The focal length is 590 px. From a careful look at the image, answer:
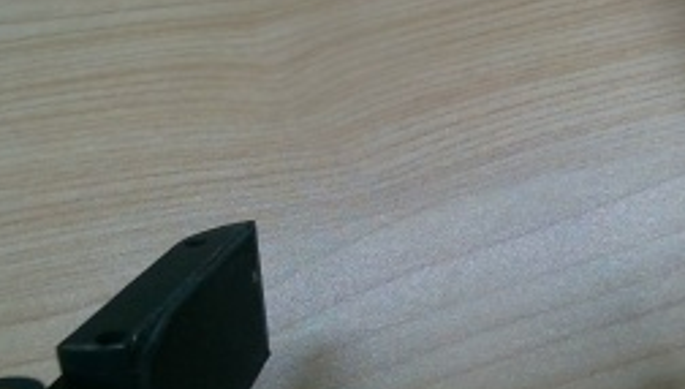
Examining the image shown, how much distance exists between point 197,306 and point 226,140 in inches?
2.70

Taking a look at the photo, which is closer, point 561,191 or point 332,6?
point 561,191

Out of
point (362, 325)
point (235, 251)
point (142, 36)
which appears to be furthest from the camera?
point (142, 36)

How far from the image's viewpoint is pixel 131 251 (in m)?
0.131

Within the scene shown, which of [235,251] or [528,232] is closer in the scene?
[235,251]

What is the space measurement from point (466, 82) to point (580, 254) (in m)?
0.050

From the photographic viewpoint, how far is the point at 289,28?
155mm

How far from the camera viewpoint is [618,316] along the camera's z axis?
0.348ft

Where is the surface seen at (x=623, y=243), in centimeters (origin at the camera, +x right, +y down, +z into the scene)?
(5.7, 1.0, 11.3)

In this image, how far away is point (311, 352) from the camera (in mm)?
114

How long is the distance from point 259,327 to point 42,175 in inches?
2.65

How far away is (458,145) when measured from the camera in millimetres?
131

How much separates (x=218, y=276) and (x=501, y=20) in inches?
3.98

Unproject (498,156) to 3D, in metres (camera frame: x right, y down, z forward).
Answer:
(0.035, -0.008, 0.127)

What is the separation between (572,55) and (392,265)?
69 mm

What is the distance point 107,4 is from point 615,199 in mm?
138

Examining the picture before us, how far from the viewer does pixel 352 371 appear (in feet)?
0.363

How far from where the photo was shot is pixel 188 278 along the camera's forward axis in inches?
3.14

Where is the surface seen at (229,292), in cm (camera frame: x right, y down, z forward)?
(-1.6, 1.4, 8.7)

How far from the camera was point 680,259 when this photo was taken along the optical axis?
0.109m

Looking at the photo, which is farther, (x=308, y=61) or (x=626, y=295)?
(x=308, y=61)

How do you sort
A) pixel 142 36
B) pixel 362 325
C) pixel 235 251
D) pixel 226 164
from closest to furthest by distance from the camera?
pixel 235 251, pixel 362 325, pixel 226 164, pixel 142 36

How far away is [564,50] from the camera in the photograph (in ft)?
0.457
